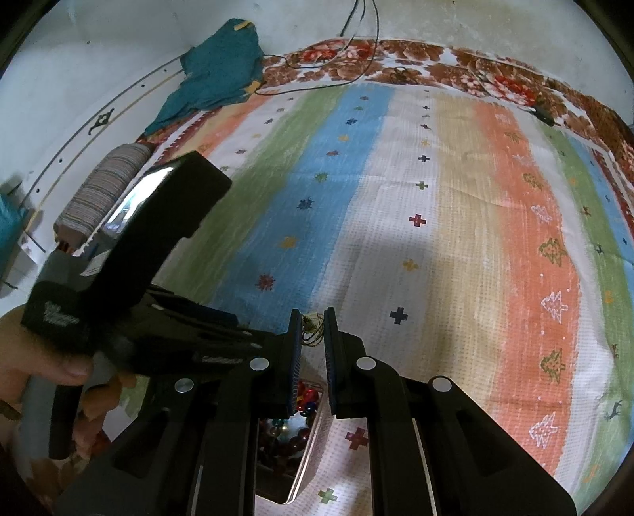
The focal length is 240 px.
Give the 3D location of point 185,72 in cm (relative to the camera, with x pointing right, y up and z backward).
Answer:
(-63.1, 89.7, -78.6)

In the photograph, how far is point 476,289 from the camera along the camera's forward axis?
7.98 inches

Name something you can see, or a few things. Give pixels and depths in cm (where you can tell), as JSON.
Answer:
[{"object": "striped cloth", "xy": [416, 198], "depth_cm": 27.4}, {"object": "striped roll", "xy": [103, 186]}, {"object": "teal garment", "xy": [214, 75], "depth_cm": 62.9}, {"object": "box", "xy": [300, 472]}]

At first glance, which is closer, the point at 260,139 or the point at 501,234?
the point at 501,234

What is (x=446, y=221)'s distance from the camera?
0.249 meters

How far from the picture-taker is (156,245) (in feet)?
0.277

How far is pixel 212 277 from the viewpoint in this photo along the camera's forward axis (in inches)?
10.79

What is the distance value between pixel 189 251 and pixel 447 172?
1.231ft

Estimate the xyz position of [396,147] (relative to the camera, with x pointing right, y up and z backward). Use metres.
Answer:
(0.124, 0.175, -0.338)

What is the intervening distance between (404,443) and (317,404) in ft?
0.508

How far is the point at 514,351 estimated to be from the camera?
0.530 ft

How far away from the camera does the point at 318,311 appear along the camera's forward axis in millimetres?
230

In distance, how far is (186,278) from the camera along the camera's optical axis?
28.0 cm

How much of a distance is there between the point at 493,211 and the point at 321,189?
230mm

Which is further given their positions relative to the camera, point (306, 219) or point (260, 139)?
point (260, 139)

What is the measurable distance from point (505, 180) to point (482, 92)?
0.405m

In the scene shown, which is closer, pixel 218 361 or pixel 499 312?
pixel 218 361

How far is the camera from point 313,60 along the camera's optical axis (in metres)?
0.663
